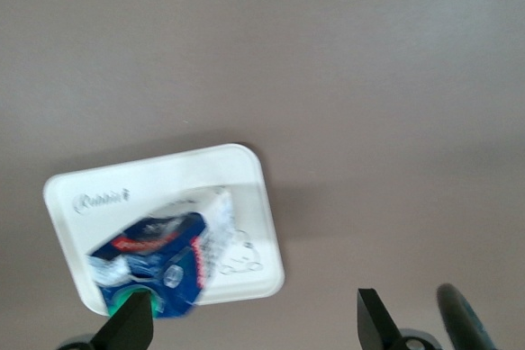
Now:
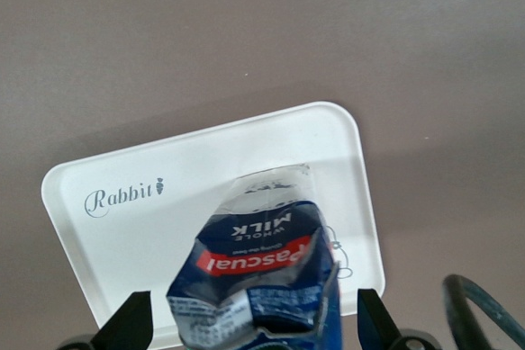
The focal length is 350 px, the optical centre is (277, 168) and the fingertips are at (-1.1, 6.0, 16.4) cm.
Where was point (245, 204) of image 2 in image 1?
[163, 212]
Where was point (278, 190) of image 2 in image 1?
[188, 204]
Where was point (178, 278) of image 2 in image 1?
[99, 249]
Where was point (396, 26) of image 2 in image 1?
[288, 97]
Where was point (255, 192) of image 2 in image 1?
[174, 205]
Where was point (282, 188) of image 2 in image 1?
[191, 203]
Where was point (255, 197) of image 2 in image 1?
[172, 207]
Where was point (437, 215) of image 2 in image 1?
[322, 228]
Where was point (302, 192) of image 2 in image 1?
[200, 206]
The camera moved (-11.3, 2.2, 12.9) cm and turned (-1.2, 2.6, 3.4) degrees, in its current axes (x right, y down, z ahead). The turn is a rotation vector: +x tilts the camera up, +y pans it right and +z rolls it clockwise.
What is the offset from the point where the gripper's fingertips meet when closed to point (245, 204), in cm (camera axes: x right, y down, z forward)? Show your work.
Match in image 1: (163, 212)
Lens distortion: small
With the camera's turn undone = (163, 212) rotated by (1.2, -2.6, -3.4) degrees = (148, 212)
Shift in x = 148 − 245 = -97 px
Pixels from centre = 148 − 277 = -129 px
Depth = (focal length × move right − pixels from centre × move ahead) / shift = (350 × (-11.3) − (-129) × 12.9) / (-97) = (-3955 − (-1664.1)) / (-97) = -2290.9 / (-97) = 23.6 cm
Right of the camera = (x − centre x) × depth / focal length = (245 − 277) × 23.6 / 350 = -2.2 cm
Down from the camera = (y − centre y) × depth / focal length = (204 − 168) × 23.6 / 350 = 2.4 cm
Offset = (right, down, depth) − fingertips = (-2.2, 2.4, 23.6) − (-1.1, 6.0, 16.4) = (-1.1, -3.6, 7.2) cm
Between the fingers? no
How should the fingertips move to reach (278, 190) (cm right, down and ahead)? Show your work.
Match in image 1: (188, 204)
Lens distortion: small
With the camera's turn undone = (188, 204) rotated by (1.2, -2.6, -3.4) degrees = (173, 203)
Shift in x = 173 − 278 = -105 px
Pixels from centre = 173 − 277 = -104 px
Depth = (focal length × move right − pixels from centre × move ahead) / shift = (350 × (-11.3) − (-104) × 12.9) / (-105) = (-3955 − (-1341.6)) / (-105) = -2613.4 / (-105) = 24.9 cm
Right of the camera = (x − centre x) × depth / focal length = (278 − 277) × 24.9 / 350 = 0.1 cm
Down from the camera = (y − centre y) × depth / focal length = (190 − 168) × 24.9 / 350 = 1.6 cm
Offset = (right, down, depth) − fingertips = (0.1, 1.6, 24.9) − (-1.1, 6.0, 16.4) = (1.2, -4.4, 8.5) cm
Between the fingers? no
